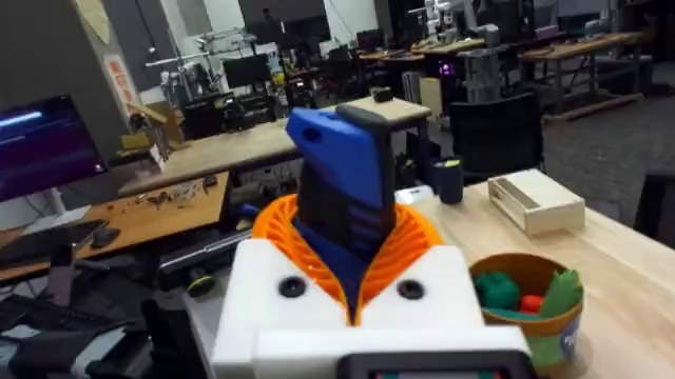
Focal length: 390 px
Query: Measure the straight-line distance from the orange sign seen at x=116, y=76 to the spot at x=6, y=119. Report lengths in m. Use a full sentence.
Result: The vector from the orange sign seen at x=116, y=76 to the spot at x=6, y=119 has a length of 1.87 meters.
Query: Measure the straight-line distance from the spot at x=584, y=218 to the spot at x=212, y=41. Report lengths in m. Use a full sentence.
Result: The vector from the spot at x=584, y=218 to the spot at x=212, y=41 has a length of 5.63 meters.
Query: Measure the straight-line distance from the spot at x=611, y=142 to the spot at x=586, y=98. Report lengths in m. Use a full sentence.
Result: The vector from the spot at x=611, y=142 to the spot at x=586, y=98 has a length of 1.21 meters.
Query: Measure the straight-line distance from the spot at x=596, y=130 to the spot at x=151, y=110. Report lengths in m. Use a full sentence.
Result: The vector from the spot at x=596, y=130 to the spot at x=151, y=110 has a length of 3.95 meters.
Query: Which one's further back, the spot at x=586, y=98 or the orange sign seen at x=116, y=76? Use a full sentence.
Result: Checking the spot at x=586, y=98 against the orange sign seen at x=116, y=76, the farther from the camera turns out to be the spot at x=586, y=98.
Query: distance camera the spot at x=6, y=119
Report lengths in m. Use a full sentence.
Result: Looking through the camera, the spot at x=6, y=119 is about 1.64 meters away.
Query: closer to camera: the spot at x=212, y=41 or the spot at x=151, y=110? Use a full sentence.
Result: For the spot at x=212, y=41 versus the spot at x=151, y=110, closer to the camera is the spot at x=151, y=110.
